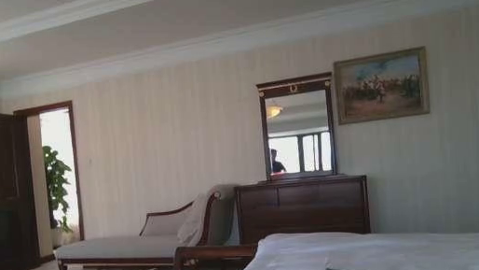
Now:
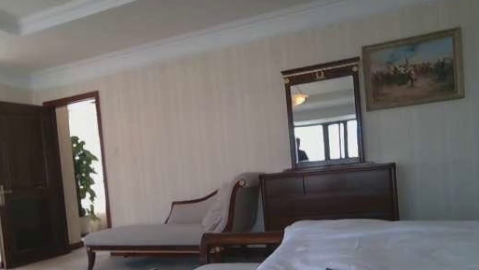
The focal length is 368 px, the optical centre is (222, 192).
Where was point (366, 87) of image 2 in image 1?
[338, 101]
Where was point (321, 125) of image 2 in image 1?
[295, 137]
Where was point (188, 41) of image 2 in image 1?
[164, 53]
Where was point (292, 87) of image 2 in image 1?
[266, 100]
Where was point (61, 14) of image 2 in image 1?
[33, 23]
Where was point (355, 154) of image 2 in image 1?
[328, 166]
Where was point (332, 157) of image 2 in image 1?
[306, 169]
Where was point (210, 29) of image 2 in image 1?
[185, 41]
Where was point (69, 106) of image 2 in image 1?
[41, 116]
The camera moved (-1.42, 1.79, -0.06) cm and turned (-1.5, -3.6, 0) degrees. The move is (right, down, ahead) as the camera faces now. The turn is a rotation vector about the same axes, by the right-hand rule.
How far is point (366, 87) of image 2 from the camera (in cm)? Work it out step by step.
Same point in image 1: (338, 101)
Lens distortion: small
With the camera's turn undone = (338, 101) rotated by (1.5, 3.6, 0) degrees = (365, 89)
Parallax in y = 89 - 87 = 2 px, too small to triangulate
Depth by eye ≈ 342.4 cm
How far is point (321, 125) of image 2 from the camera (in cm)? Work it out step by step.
Same point in image 1: (295, 137)
Lens distortion: small
With the camera's turn undone = (295, 137) rotated by (1.5, 3.6, 0) degrees = (320, 126)
Parallax in x = 320 - 321 = -1 px, too small to triangulate
Depth by eye ≈ 358.0 cm
